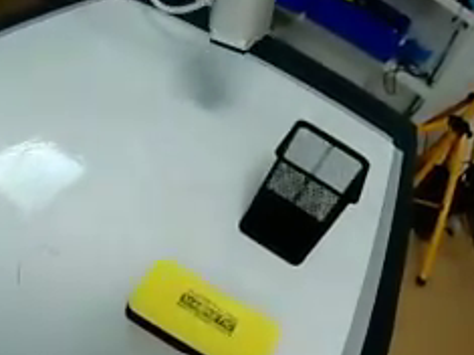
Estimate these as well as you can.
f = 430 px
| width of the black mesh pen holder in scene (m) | 0.070 |
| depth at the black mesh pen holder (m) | 0.335 |
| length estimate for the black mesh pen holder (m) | 0.121 |
